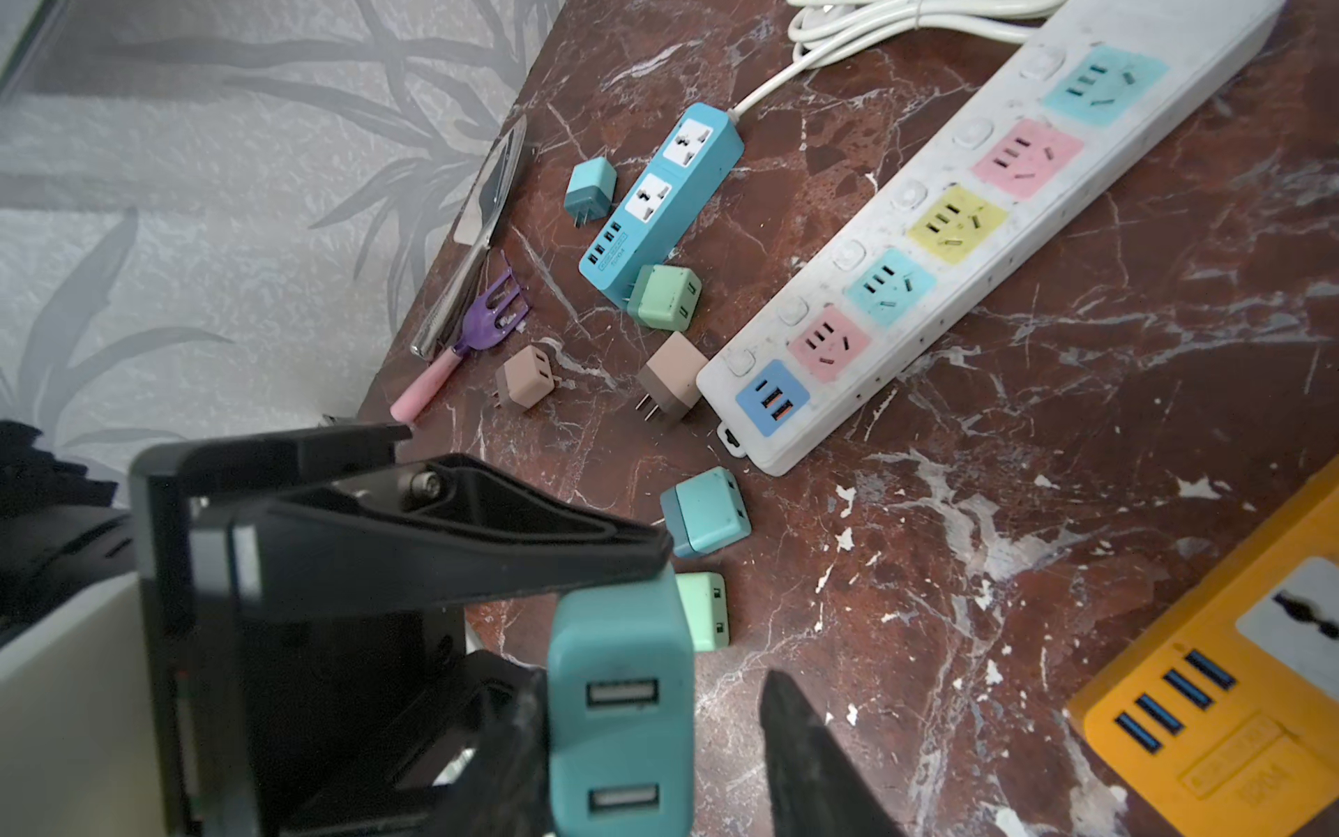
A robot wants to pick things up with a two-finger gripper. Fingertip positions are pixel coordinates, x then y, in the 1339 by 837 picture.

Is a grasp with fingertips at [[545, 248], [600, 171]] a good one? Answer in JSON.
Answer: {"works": false, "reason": "slips"}

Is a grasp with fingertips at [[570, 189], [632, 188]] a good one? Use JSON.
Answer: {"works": true}

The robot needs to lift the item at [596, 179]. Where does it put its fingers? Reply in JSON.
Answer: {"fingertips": [[568, 239], [621, 156]]}

